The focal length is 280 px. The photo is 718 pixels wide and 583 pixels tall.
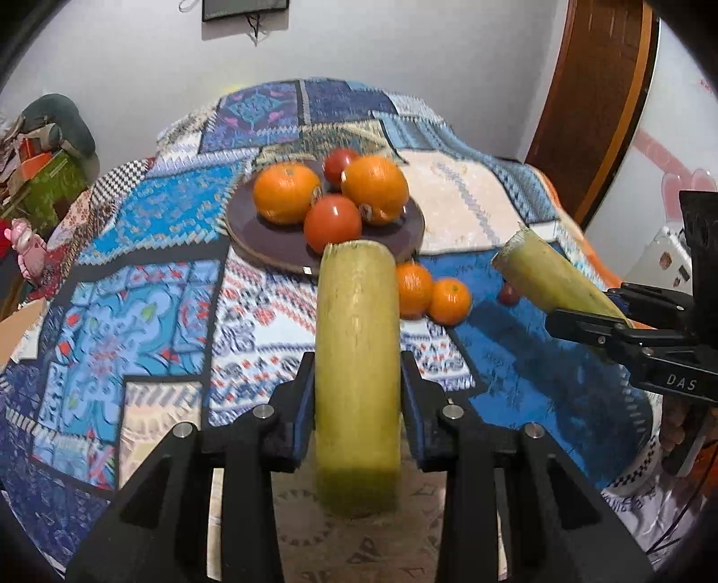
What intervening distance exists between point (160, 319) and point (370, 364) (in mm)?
166

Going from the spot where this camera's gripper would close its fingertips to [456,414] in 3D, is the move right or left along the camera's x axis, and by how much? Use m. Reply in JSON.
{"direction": "right", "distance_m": 0.029}

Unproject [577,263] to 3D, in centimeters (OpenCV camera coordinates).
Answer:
(27.4, -3.4, 26.8)

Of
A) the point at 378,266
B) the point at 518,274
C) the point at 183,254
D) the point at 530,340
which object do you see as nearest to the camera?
the point at 378,266

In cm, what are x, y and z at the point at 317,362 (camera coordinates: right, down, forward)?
(-1.6, 2.7, 10.0)

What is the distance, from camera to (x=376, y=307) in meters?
0.10

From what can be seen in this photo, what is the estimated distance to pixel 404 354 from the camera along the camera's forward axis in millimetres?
114

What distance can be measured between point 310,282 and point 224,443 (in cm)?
15.2

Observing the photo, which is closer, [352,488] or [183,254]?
[352,488]

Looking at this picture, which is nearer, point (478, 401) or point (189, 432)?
point (189, 432)

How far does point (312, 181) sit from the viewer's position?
23.0 centimetres

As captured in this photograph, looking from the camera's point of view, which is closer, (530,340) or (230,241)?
(530,340)

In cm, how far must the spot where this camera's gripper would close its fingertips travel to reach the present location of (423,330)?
7.5

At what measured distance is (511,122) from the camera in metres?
1.60

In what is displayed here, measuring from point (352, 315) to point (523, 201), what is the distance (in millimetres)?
334

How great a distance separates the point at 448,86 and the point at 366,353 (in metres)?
1.83

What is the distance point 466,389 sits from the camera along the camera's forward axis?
0.16m

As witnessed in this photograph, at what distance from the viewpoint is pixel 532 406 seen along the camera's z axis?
15.4 cm

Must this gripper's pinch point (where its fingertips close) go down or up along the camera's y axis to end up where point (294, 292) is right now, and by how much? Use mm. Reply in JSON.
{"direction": "up", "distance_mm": 33}

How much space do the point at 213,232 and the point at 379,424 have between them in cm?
23.6

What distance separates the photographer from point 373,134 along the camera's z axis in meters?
0.47

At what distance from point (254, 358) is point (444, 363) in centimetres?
12.0

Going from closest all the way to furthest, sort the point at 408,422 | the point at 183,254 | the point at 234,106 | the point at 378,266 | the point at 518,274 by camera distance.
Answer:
the point at 408,422 → the point at 378,266 → the point at 518,274 → the point at 183,254 → the point at 234,106

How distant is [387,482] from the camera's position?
0.08m

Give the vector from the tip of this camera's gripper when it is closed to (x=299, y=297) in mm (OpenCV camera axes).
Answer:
(-43, -30, 62)

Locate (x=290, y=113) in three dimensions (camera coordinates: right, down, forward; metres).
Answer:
(-0.144, -0.363, 0.470)

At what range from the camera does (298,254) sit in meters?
0.22
